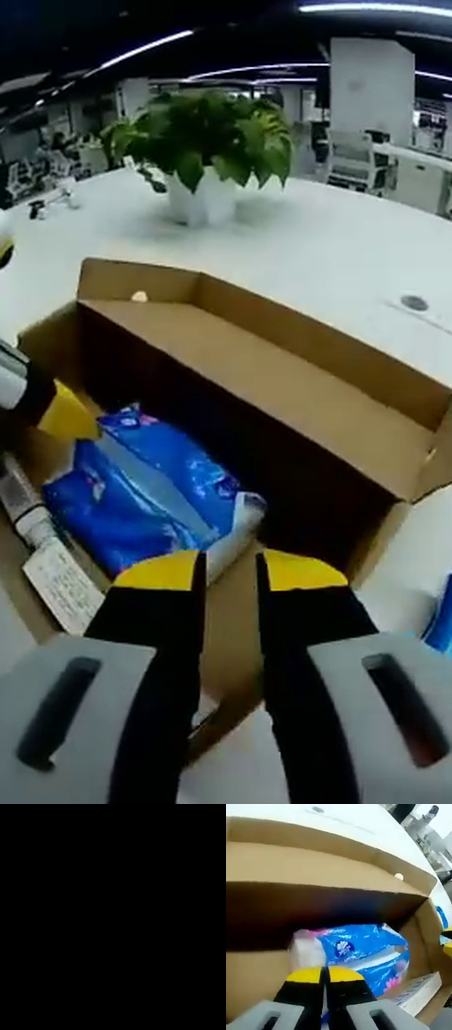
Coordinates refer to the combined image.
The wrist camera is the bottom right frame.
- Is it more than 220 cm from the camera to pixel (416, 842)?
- yes
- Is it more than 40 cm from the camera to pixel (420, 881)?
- no
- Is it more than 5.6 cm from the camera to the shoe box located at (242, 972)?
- yes
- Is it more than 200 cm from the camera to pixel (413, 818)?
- yes
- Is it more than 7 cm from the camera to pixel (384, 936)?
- yes
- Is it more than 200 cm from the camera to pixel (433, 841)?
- yes
